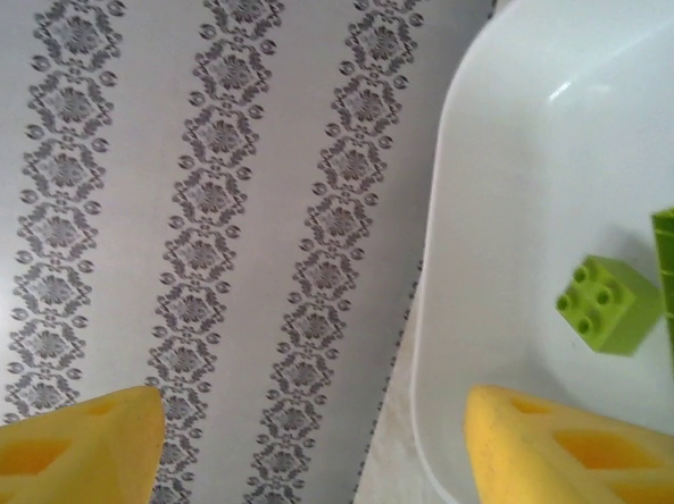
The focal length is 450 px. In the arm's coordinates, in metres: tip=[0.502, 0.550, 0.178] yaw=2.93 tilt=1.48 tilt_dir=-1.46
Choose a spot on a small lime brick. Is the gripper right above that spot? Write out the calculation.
Small lime brick: at (609, 302)
Going straight down, the gripper lands: right of the image
Offset right in the image ≈ -0.022 m
Offset up in the image ≈ 0.071 m
Image right, in the arm's axes = (cos(yaw), sin(yaw)) = (cos(2.93), sin(2.93)) = (-0.978, 0.210)
Image up, in the arm's axes = (-sin(yaw), cos(yaw)) = (-0.210, -0.978)
Move = offset right × image right + offset up × image up = -0.022 × (-0.978, 0.210) + 0.071 × (-0.210, -0.978) = (0.007, -0.074) m
New position = tip + move = (0.502, 0.550) + (0.007, -0.074) = (0.509, 0.476) m
Distance to move = √(0.007² + (-0.074)²) = 0.074 m
Lined up (within 0.02 m)? 0.074 ≥ 0.02, so no
